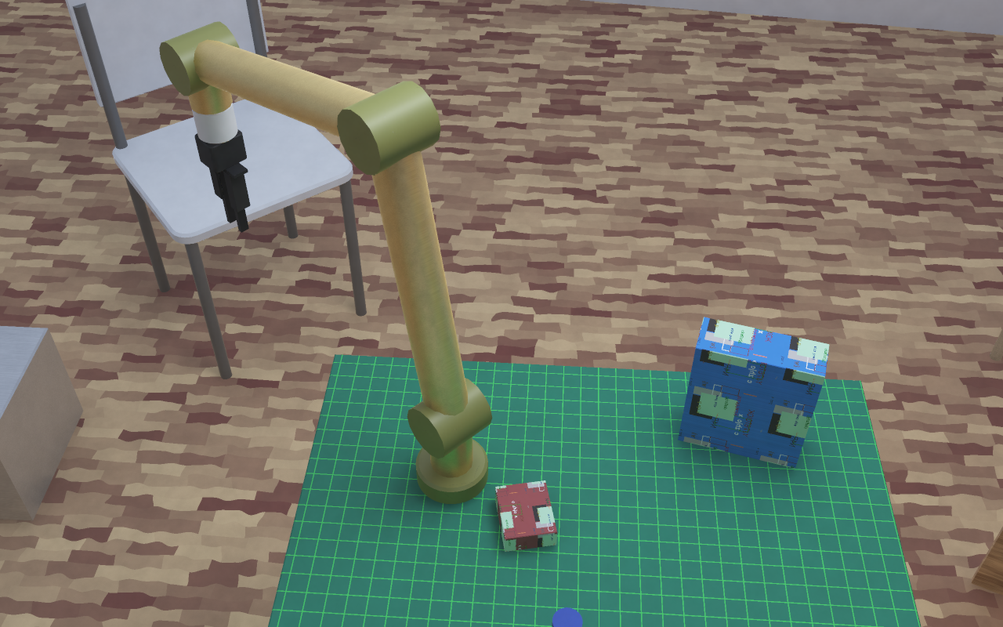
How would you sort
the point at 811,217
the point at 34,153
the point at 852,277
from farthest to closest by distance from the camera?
the point at 34,153 → the point at 811,217 → the point at 852,277

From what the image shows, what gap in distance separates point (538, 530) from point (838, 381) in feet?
1.78

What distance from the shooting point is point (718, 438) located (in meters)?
1.46

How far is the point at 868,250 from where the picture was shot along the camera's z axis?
2.90 m

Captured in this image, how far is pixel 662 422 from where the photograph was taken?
59.60 inches

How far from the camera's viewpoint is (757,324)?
2689 millimetres

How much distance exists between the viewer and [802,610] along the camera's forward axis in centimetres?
129.9

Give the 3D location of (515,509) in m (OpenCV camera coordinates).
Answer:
(0.019, 0.257, 1.368)

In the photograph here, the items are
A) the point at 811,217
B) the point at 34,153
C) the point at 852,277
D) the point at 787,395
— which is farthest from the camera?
the point at 34,153

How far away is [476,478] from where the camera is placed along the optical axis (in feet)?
4.59

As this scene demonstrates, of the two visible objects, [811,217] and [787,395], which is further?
[811,217]

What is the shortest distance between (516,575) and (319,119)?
61.8 centimetres

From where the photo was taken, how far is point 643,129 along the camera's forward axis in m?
3.31

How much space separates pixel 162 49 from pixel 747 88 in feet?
8.18

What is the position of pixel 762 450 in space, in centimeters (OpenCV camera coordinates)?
(36.3, 19.0, 145.0)

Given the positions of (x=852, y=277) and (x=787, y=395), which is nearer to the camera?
(x=787, y=395)

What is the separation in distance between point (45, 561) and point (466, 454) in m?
1.25

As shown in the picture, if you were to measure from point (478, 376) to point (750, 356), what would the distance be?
426mm

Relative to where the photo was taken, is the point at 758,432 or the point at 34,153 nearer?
the point at 758,432

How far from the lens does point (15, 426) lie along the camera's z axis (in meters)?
2.15

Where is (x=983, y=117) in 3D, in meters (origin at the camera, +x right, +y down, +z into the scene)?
(1.553, -0.631, 3.366)

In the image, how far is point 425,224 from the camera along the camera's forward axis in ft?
3.81

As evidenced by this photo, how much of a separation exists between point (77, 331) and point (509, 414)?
5.182 ft
